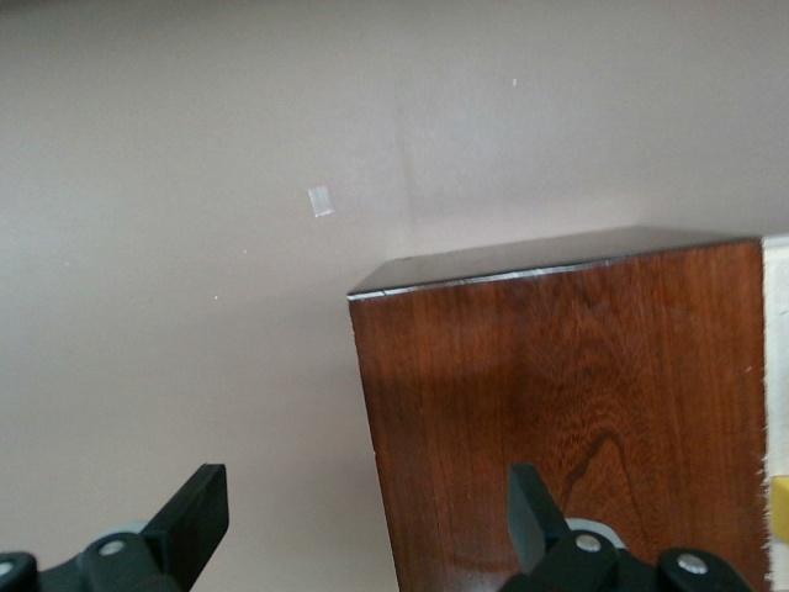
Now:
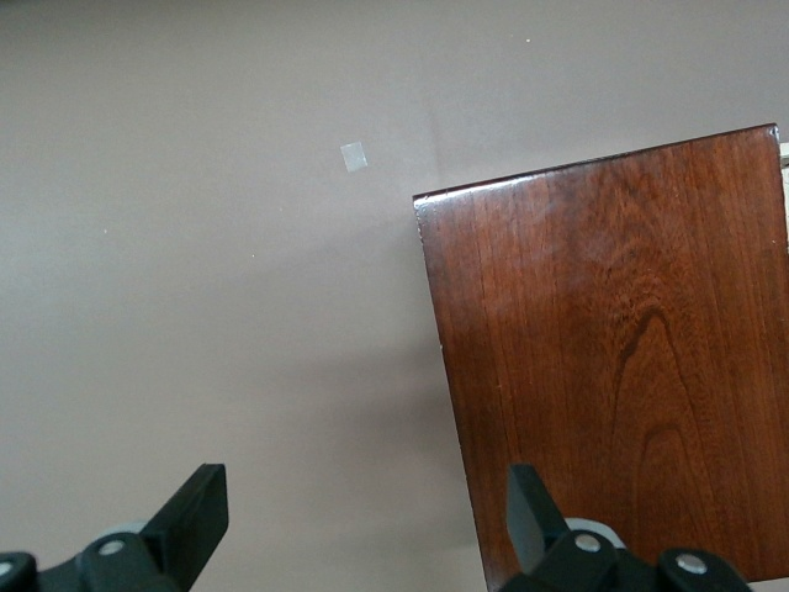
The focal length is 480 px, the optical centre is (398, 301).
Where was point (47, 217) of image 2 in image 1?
[9, 246]
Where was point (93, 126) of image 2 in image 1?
[53, 155]
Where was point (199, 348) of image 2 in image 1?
[161, 387]
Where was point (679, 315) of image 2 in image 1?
[636, 439]
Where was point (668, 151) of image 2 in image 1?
[635, 262]
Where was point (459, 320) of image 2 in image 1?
[394, 427]
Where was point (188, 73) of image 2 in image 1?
[149, 103]
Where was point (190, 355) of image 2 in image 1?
[152, 393]
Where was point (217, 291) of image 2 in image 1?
[179, 331]
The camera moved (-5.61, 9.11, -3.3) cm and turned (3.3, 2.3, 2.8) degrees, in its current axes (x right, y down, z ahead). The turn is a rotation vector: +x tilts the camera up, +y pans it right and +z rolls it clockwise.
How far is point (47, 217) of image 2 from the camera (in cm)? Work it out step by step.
Same point in image 1: (9, 246)
Lens distortion: small
Corrected for the turn = (9, 246) rotated by (-3.3, -2.3, -2.8) degrees = (-24, 293)
Parallax in y = 293 − 217 = 76 px
Pixels from centre = 293 − 301 = -8 px
Depth = (focal length × move down − pixels from centre × move ahead) / parallax = (480 × 9.11 − (-8) × (-3.3)) / 76 = (4372.8 − 26.4) / 76 = 4346.4 / 76 = 57.2 cm
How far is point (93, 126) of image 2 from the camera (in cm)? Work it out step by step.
Same point in image 1: (53, 155)
Lens distortion: small
Corrected for the turn = (53, 155) rotated by (-3.3, -2.3, -2.8) degrees = (22, 198)
Parallax in y = 198 − 126 = 72 px
Pixels from centre = 198 − 301 = -103 px
Depth = (focal length × move down − pixels from centre × move ahead) / parallax = (480 × 9.11 − (-103) × (-3.3)) / 72 = (4372.8 − 339.9) / 72 = 4032.9 / 72 = 56.0 cm
